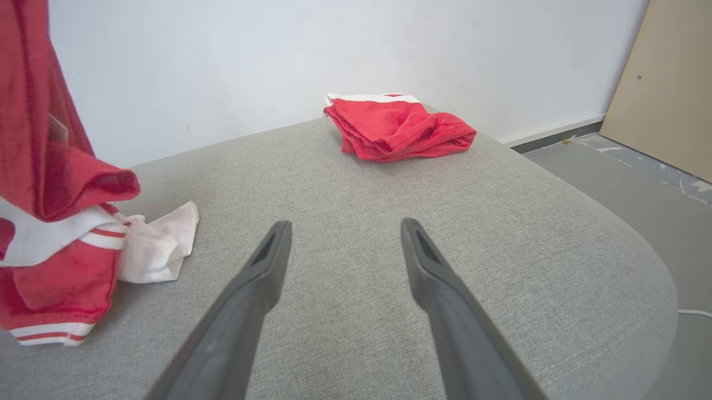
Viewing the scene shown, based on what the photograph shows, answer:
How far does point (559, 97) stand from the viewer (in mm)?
853

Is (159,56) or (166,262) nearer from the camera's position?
(166,262)

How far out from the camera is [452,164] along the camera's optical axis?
0.33m

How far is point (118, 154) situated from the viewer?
587 mm

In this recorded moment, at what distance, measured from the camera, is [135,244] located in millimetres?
228

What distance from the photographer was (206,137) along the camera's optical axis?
2.056 feet

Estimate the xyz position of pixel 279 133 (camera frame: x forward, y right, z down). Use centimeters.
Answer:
(46.3, -12.8, -11.1)

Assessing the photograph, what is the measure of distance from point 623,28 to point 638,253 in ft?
3.18

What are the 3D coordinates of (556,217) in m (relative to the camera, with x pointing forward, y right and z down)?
(0.253, 0.191, 0.016)

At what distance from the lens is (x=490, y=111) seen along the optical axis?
810 millimetres

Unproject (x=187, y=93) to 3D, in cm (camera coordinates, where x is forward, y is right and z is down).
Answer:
(57.3, -35.1, -22.3)

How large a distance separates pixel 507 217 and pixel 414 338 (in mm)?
152

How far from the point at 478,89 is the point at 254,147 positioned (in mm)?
638

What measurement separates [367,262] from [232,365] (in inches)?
6.90

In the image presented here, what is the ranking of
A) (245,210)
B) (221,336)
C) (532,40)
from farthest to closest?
1. (532,40)
2. (245,210)
3. (221,336)

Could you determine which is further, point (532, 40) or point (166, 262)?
point (532, 40)

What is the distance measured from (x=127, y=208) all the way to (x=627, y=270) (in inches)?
20.14

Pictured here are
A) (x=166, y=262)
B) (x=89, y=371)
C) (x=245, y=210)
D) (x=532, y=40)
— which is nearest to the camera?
(x=89, y=371)

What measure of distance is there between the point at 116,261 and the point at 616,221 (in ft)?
1.48

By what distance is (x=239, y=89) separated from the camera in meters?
0.60

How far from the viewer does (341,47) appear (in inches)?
24.32

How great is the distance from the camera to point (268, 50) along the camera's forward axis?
58.1 centimetres
